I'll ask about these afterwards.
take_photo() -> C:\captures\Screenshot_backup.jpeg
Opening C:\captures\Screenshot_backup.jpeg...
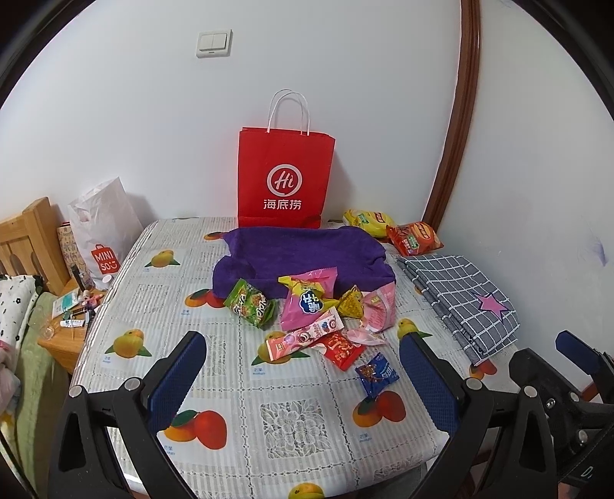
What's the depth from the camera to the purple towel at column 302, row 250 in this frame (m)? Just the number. 0.573
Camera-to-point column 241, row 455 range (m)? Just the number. 0.202
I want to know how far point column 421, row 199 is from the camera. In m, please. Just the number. 0.787
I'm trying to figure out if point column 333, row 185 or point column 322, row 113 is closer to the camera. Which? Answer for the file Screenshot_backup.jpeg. point column 322, row 113
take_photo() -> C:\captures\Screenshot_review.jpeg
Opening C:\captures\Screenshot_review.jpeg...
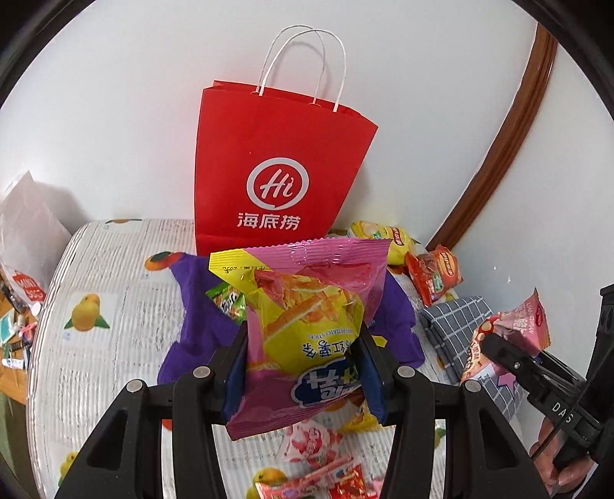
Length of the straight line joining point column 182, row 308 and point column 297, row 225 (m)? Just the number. 0.217
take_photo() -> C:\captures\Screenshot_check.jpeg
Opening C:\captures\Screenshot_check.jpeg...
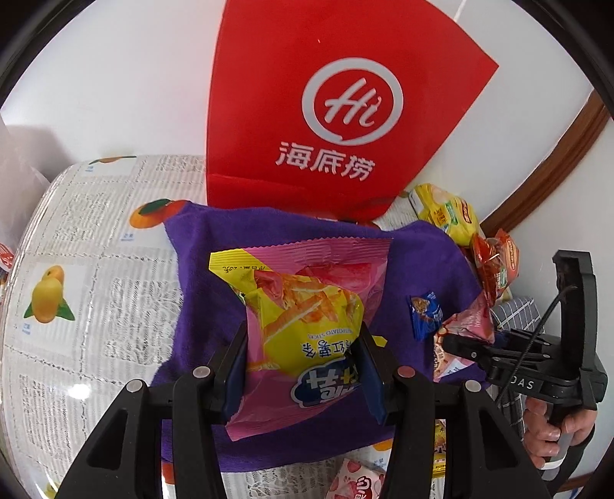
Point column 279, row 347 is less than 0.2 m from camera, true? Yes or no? yes
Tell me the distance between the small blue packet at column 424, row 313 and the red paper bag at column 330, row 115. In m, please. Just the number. 0.227
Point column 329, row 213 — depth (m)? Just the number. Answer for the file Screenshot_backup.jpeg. 0.758
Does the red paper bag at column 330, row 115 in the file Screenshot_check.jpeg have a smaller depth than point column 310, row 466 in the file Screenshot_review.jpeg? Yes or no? yes
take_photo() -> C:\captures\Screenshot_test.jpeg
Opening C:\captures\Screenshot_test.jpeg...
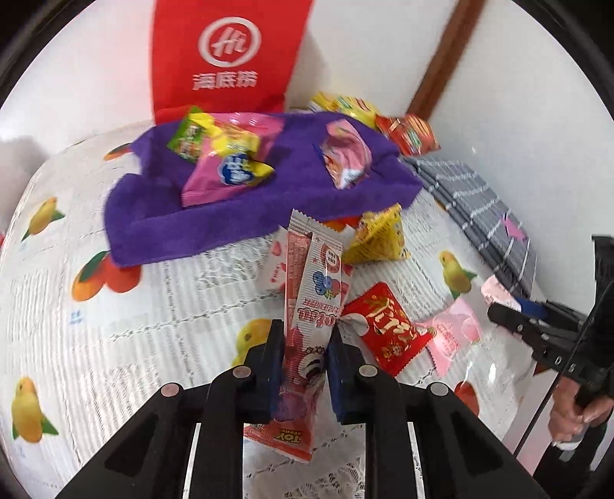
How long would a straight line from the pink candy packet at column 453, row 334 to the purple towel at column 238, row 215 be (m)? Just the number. 0.215
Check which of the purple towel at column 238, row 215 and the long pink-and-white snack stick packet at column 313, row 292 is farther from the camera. purple towel
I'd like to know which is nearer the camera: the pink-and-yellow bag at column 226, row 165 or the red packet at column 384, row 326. red packet
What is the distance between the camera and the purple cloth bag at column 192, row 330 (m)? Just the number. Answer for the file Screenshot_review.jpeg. 0.254
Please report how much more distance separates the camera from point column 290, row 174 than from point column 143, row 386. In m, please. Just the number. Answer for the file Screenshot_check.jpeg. 0.156
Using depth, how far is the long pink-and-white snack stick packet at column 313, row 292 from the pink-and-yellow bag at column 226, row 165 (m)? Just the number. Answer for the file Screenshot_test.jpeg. 0.155
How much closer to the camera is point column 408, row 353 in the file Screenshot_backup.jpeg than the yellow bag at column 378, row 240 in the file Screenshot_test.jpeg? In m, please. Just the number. 0.102
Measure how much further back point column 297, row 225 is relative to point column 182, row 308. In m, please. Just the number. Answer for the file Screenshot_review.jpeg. 0.068
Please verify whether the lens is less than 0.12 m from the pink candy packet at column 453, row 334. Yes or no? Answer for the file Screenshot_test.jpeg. no
